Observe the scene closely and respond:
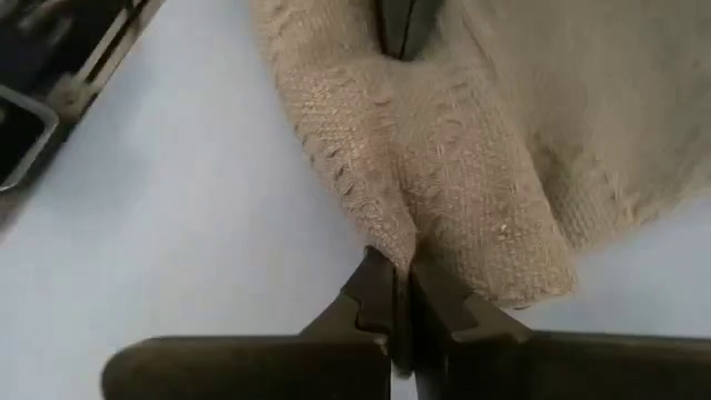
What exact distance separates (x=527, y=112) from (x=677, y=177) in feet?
0.188

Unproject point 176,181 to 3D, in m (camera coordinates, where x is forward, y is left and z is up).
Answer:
(0.155, 0.078, 0.009)

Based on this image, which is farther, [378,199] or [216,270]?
[216,270]

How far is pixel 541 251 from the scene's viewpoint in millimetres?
110

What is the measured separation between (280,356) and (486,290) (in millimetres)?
90

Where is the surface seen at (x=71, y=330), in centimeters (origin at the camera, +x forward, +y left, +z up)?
(14.5, 11.6, -5.3)

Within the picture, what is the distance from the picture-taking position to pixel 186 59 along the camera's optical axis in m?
0.168

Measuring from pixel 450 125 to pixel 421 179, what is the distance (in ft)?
0.073

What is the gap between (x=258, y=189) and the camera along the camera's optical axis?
0.151m

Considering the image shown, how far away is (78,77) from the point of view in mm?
170

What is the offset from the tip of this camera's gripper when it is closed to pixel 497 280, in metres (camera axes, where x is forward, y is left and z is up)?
(0.001, -0.033, -0.006)

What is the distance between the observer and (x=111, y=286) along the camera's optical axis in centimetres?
14.8

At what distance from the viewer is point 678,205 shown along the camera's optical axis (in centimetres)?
12.9

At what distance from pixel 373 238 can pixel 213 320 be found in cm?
8.1

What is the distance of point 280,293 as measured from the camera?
14.0 cm

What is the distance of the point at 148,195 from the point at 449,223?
12.7cm

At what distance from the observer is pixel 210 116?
0.160 m

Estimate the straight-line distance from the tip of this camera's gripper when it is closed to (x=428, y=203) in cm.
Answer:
2.2

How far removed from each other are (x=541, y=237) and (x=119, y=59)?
0.650 feet

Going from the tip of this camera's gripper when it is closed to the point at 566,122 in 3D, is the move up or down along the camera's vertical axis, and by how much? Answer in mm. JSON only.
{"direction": "up", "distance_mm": 48}

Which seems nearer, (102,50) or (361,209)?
(361,209)

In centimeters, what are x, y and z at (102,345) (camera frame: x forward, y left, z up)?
(14.3, 10.1, -5.8)

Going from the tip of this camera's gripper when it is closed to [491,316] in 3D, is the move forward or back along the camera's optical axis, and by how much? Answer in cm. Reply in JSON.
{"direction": "back", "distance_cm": 4.4}

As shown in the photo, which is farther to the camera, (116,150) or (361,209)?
(116,150)

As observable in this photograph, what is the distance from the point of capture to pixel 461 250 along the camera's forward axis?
11.2 centimetres
